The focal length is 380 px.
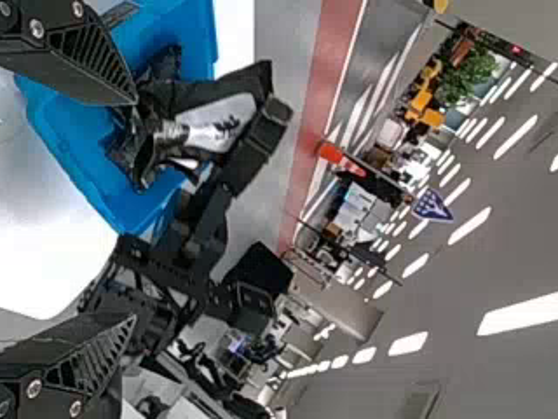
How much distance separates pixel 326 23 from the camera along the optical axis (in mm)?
2980

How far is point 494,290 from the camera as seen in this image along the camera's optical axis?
3989 millimetres

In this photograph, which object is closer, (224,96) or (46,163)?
(224,96)

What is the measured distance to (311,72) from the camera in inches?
130.57

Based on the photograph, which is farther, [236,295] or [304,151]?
[304,151]

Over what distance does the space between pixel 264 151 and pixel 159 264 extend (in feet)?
0.437

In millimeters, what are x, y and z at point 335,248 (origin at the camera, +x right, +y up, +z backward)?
(1321, -918, -8873)

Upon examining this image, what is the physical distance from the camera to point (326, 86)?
12.802 ft

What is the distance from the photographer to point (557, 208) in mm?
3848

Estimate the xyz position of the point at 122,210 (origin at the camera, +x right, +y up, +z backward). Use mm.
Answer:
(-237, -1, -569)

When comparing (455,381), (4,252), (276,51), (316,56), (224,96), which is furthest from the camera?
(455,381)

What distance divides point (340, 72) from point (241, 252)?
2.441 m

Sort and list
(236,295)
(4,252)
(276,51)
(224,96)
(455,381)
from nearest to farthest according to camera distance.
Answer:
1. (224,96)
2. (236,295)
3. (4,252)
4. (276,51)
5. (455,381)

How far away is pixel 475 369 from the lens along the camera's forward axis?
343.5 cm

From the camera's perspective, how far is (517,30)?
6.824ft

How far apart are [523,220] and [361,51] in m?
2.687

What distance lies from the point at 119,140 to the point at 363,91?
17.847ft

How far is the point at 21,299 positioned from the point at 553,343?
3.354 meters

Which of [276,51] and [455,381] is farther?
[455,381]

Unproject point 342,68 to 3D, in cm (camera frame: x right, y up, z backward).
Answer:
(67.6, 149.8, -401.8)

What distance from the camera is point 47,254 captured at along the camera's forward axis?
0.542 metres

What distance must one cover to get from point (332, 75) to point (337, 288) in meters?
4.992

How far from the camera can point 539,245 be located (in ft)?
12.271
